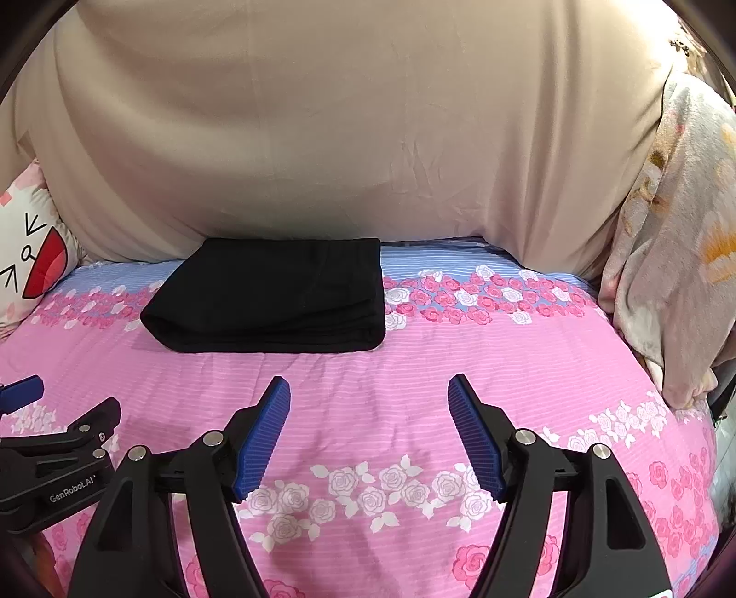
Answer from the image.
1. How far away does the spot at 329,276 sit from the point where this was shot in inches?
13.6 in.
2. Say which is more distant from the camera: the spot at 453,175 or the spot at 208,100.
The spot at 453,175.
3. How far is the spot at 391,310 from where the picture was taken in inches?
15.2 in.
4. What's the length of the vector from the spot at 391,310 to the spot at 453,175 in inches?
8.6 in.
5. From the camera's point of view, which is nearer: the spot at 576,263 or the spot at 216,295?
The spot at 216,295.
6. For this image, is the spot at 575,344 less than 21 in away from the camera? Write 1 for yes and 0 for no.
1
